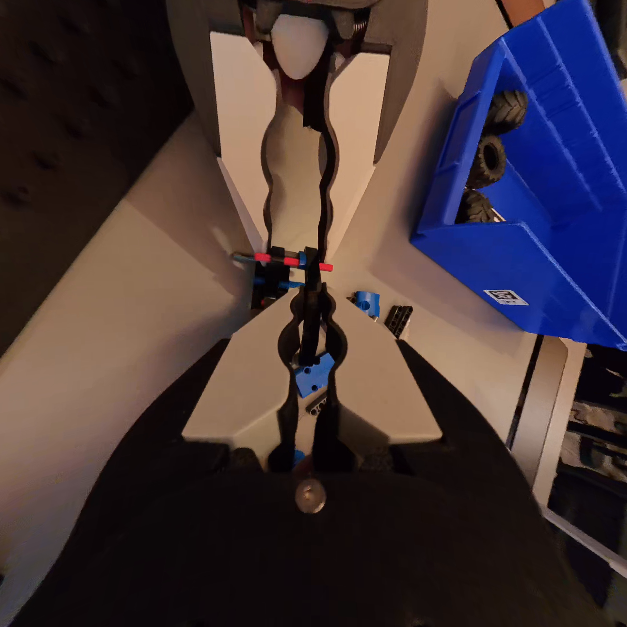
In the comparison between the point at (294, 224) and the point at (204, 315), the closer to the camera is the point at (204, 315).
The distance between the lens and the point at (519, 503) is 0.052 m.
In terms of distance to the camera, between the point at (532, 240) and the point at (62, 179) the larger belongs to the point at (532, 240).
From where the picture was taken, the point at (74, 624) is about 0.036 m away.
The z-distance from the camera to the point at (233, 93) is 0.107 m.
